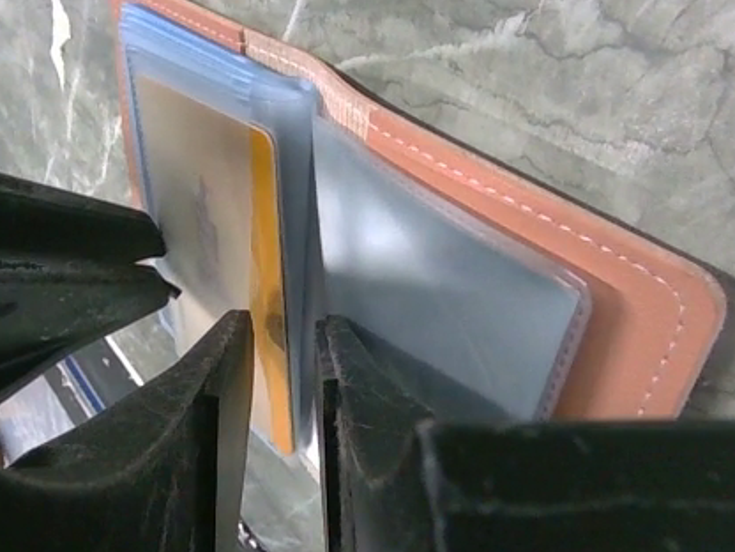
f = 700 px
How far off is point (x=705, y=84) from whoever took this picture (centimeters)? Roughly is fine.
Approximately 8 centimeters.

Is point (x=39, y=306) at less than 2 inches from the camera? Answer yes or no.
No.

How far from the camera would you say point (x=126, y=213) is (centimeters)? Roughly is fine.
Approximately 18 centimeters.

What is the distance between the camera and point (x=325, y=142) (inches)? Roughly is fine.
Approximately 5 inches.

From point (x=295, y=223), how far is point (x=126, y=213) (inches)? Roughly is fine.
Approximately 2 inches.

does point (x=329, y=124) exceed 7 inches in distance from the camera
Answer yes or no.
No.

